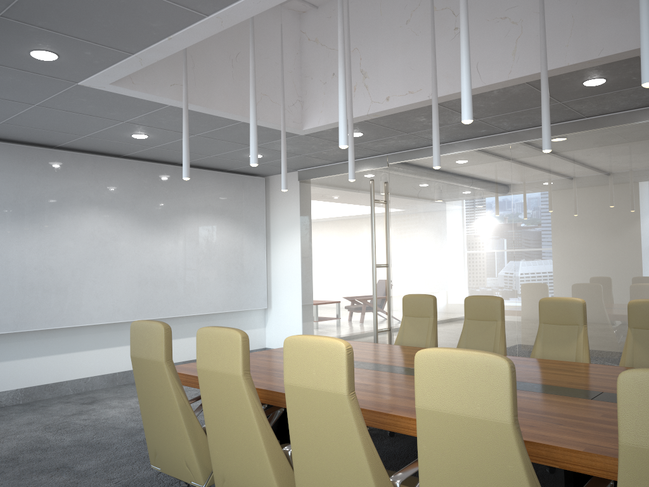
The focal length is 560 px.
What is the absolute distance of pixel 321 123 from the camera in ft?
22.9

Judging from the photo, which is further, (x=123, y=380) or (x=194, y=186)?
(x=194, y=186)

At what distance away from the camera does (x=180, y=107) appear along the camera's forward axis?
238 inches

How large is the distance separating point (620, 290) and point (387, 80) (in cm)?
370

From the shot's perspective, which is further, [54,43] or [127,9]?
[54,43]

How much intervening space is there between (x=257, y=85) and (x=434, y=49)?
7.63 ft

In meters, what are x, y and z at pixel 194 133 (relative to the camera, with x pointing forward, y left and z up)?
(7.28, 1.69, 1.42)

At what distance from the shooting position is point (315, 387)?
9.20 feet

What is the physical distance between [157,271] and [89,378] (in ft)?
6.06

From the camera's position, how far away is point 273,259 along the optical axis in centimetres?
1072

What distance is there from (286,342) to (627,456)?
1634 millimetres

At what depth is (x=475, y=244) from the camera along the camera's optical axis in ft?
26.0

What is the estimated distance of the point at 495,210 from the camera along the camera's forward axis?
771 cm

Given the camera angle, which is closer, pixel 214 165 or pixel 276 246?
pixel 214 165

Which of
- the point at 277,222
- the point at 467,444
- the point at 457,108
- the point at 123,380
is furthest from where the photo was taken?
the point at 277,222

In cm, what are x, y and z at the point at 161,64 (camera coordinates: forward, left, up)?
(568, 164, 181)

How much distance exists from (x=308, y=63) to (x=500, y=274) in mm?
3792

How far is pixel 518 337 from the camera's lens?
24.5 feet

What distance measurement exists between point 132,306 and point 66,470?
381 cm

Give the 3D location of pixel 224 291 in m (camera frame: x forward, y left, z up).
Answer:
(9.87, 1.76, -0.84)

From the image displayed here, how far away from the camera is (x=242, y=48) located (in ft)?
21.3

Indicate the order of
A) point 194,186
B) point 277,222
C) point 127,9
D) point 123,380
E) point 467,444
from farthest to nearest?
1. point 277,222
2. point 194,186
3. point 123,380
4. point 127,9
5. point 467,444

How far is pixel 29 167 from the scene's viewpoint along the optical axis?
753 cm
